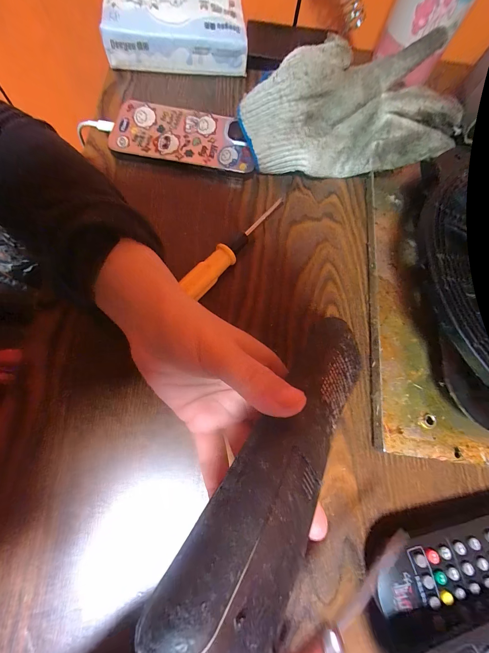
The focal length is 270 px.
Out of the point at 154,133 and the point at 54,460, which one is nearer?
the point at 54,460

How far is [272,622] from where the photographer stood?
0.078 m

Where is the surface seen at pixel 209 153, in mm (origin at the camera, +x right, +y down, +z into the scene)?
(-33, -166, 255)

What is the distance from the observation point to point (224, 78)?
298 millimetres

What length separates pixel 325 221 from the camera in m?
0.256

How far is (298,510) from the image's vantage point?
0.095 metres

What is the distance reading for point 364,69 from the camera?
0.227m

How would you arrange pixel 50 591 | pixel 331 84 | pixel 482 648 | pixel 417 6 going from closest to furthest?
pixel 482 648 < pixel 50 591 < pixel 331 84 < pixel 417 6

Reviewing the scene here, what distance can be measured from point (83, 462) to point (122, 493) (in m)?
0.034

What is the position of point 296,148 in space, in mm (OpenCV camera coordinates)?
(47, -162, 243)

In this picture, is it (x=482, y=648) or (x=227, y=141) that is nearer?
(x=482, y=648)

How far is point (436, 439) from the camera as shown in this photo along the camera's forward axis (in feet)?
0.652

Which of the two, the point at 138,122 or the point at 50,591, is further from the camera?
the point at 138,122

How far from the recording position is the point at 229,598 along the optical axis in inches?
2.80

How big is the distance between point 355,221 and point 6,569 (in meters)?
0.367

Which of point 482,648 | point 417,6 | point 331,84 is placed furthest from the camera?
point 417,6

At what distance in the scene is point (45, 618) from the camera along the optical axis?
156 mm

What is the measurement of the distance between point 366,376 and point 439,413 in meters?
0.058

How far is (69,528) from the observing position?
0.170 meters

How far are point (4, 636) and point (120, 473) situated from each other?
0.098 metres

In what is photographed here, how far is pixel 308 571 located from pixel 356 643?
0.152 ft

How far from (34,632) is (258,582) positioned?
0.181m

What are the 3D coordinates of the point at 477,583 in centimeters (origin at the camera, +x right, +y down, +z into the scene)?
(13.8, 15.3, 15.8)
